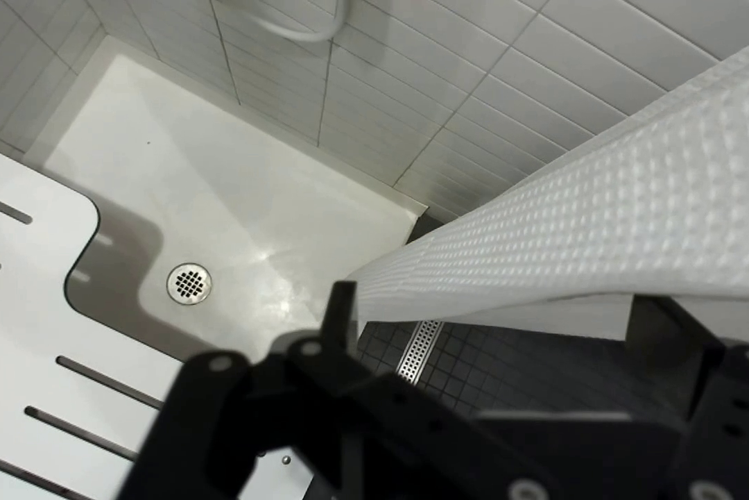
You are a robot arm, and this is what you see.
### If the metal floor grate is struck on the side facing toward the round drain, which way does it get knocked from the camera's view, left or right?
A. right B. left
A

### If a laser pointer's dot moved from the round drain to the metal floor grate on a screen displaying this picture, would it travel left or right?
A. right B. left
A

